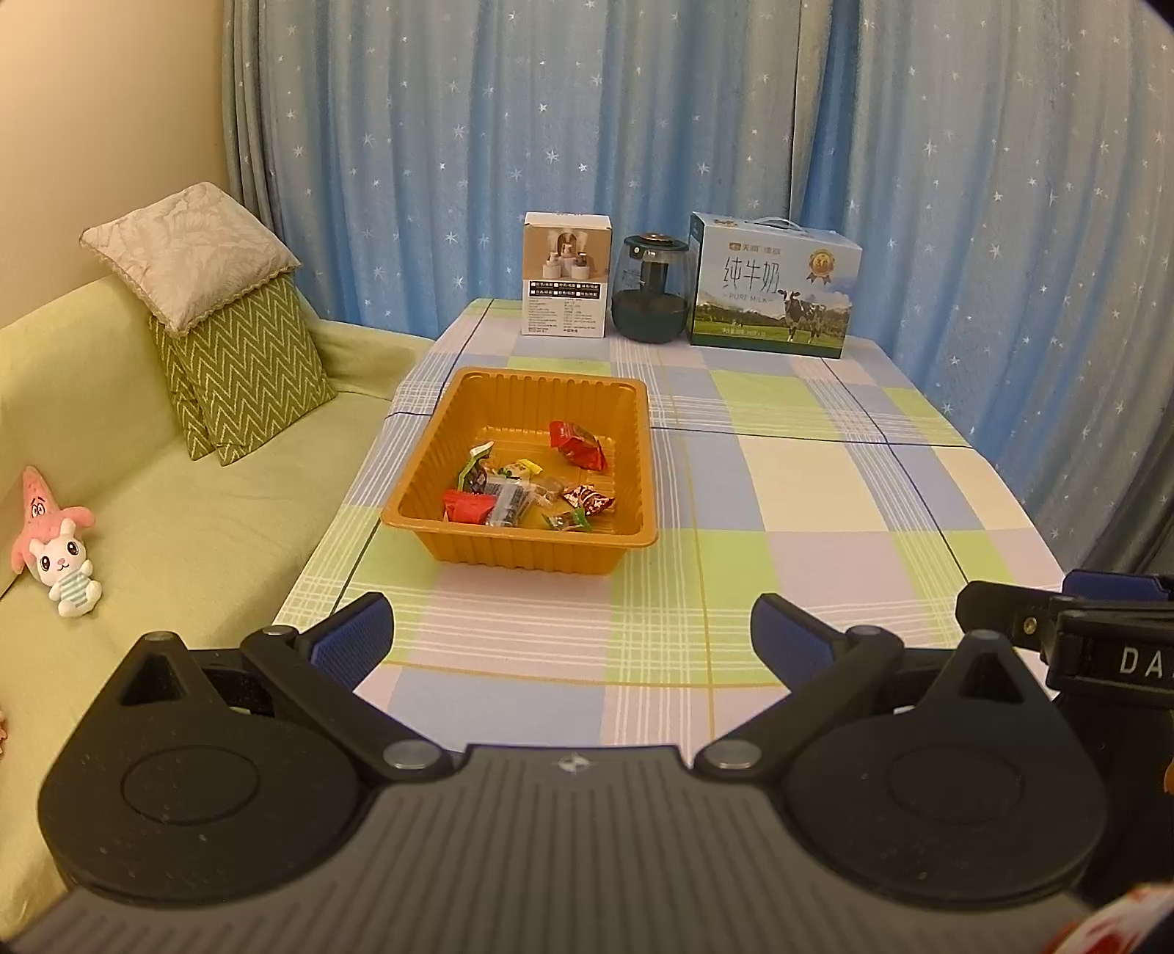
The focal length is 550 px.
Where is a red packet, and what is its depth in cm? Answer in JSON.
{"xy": [580, 445], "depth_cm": 56.3}
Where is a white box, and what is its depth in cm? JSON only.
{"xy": [567, 276], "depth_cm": 81.3}
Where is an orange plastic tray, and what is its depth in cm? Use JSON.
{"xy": [514, 397], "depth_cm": 61.9}
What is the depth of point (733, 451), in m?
0.618
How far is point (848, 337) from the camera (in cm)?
94.6
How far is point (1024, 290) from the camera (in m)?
0.800
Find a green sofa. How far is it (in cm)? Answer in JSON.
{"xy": [147, 514], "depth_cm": 92.6}
